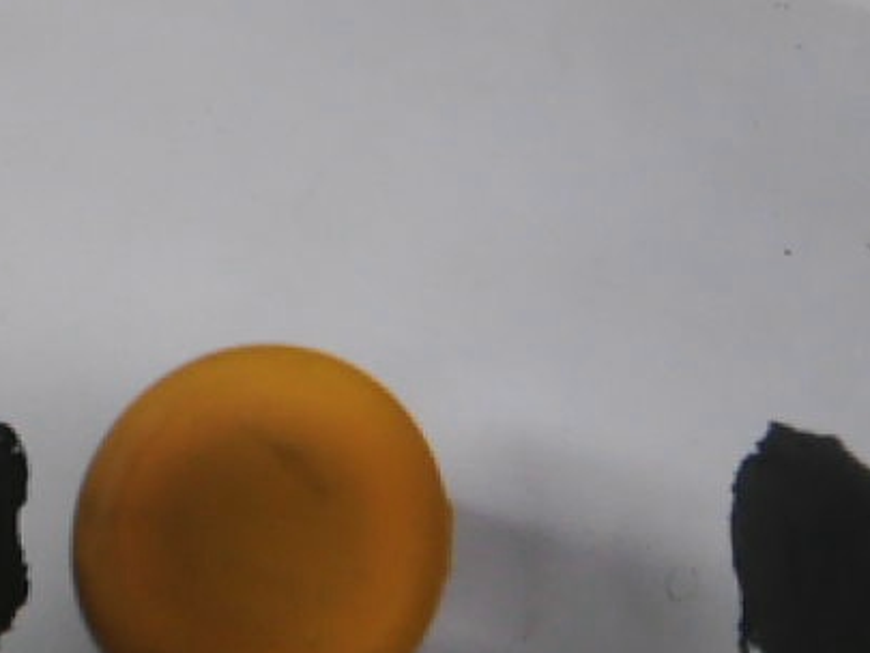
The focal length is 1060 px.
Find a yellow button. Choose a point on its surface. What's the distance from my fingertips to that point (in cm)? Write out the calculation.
Where the fingertips would meet: pixel (386, 566), depth: about 11.6 cm
Yellow button: pixel (263, 523), depth: about 10.7 cm
Forward = object depth - fingertip depth = 10.7 - 11.6 = -0.9 cm
Right of the fingertips: about -1.2 cm
Down from the fingertips: about -0.7 cm
Total distance = sqrt(forward^2 + right^2 + down^2) = sqrt((-0.9)^2 + (-1.2)^2 + (-0.7)^2) = 1.7 cm
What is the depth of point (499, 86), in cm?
21.0
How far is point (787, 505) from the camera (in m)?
0.106
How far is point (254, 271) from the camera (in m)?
0.194
